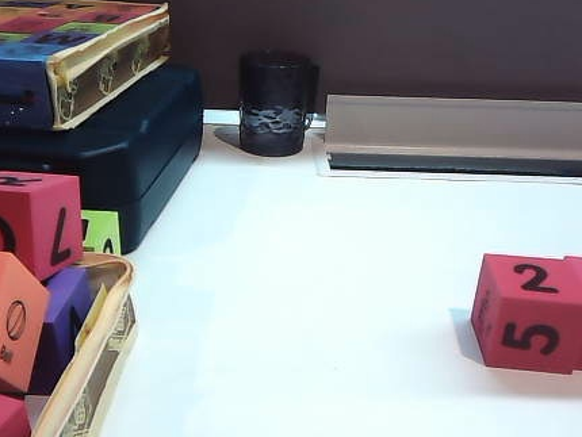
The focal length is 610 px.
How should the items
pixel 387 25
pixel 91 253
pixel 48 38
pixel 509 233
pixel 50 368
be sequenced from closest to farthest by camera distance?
1. pixel 50 368
2. pixel 91 253
3. pixel 48 38
4. pixel 509 233
5. pixel 387 25

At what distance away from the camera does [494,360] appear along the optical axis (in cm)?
37.1

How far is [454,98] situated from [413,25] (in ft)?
0.334

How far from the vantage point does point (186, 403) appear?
1.090ft

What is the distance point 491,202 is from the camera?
0.590 meters

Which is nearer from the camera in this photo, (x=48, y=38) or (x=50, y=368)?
(x=50, y=368)

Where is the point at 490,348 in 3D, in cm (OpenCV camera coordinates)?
(11.8, 7.7, 36.9)

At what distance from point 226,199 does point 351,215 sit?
0.116m

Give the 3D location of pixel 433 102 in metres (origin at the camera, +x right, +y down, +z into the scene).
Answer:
(0.163, -0.133, 0.709)

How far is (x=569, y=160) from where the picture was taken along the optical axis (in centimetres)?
70.1

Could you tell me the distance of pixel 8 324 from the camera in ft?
0.882

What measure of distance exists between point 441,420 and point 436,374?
3.6cm

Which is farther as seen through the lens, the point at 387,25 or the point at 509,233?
the point at 387,25

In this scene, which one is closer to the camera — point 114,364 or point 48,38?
point 114,364

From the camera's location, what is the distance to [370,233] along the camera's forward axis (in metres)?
0.521

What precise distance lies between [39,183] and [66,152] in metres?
0.089

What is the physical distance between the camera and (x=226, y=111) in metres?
0.752

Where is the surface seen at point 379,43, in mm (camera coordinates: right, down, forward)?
(102, -201, 714)

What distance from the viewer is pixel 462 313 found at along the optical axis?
42.2 centimetres

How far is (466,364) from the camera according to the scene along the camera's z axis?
1.224 feet

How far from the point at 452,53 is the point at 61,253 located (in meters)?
0.534

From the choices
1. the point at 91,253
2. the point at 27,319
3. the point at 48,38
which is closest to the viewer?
the point at 27,319

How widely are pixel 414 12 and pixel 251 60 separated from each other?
196mm
